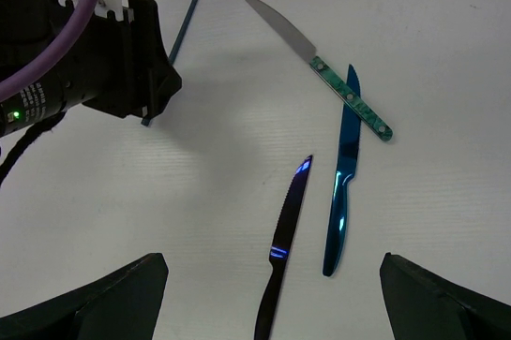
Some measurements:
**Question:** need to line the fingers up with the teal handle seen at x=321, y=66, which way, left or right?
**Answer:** right

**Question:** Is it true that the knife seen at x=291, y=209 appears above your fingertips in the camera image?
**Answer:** yes

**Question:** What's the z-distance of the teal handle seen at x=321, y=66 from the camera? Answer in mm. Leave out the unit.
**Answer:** 373

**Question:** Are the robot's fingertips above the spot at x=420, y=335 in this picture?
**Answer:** yes

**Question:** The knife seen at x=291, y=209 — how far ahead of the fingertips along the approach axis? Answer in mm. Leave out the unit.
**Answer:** 167

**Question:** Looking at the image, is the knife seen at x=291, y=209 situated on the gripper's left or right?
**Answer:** right

